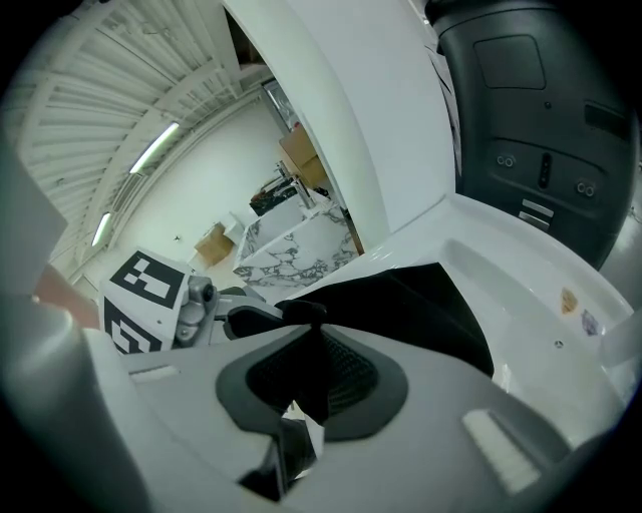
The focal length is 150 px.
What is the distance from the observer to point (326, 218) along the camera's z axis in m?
0.532

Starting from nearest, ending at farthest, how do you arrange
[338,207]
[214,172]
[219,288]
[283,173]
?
[338,207] < [283,173] < [219,288] < [214,172]

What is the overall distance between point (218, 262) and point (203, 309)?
3836 mm

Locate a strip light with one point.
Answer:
(154, 147)

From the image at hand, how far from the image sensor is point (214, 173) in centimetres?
275.1

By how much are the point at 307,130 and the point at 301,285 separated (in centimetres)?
112.2

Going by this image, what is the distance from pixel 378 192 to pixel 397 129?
0.394 feet

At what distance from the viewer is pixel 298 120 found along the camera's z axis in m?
1.466

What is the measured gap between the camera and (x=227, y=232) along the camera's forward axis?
320.9 centimetres

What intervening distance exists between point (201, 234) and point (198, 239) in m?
0.185

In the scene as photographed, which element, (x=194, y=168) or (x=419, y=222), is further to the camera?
(x=194, y=168)

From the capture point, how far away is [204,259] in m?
3.146

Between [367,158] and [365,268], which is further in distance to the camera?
[365,268]

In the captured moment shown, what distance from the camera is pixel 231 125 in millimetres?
2357

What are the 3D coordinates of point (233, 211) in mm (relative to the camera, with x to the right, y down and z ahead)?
(-2000, -958, 3300)

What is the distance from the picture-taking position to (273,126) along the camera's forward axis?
2.597 m

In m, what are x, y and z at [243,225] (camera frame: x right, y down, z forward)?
(-1.839, -0.650, 3.545)

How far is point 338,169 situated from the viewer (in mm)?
368
